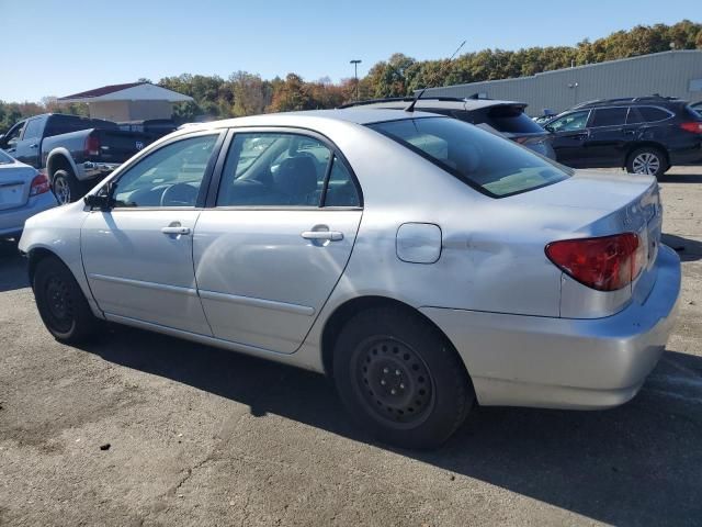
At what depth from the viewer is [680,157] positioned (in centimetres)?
1149

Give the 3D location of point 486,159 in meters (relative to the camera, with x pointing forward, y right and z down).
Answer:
(3.31, 0.75, -0.58)

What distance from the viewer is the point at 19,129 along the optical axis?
14625 millimetres

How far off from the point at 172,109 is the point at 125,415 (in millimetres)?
50711

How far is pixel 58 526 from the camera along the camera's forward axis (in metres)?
2.70

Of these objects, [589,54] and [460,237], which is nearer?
[460,237]

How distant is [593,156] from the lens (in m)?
12.5

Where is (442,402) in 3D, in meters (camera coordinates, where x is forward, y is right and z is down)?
(2.83, 0.43, 0.66)

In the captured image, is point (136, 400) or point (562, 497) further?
point (136, 400)

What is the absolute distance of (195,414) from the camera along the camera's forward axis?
3.61 m

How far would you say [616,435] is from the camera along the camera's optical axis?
10.1ft

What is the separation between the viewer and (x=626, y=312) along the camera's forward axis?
2.54m

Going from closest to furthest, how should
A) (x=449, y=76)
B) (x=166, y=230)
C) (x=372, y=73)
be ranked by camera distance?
(x=166, y=230) < (x=449, y=76) < (x=372, y=73)

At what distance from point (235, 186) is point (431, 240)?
1441 mm

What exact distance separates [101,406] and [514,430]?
2.53m

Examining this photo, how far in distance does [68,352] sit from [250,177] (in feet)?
7.50

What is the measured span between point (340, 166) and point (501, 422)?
1.66m

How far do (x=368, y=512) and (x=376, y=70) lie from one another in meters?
75.9

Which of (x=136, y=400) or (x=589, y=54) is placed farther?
(x=589, y=54)

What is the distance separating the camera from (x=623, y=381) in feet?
8.21

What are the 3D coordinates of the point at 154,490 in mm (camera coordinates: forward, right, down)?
(2908, -961, 1105)

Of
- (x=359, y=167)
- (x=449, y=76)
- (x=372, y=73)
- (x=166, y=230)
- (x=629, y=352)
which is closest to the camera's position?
(x=629, y=352)

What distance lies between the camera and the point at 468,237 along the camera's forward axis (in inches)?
103
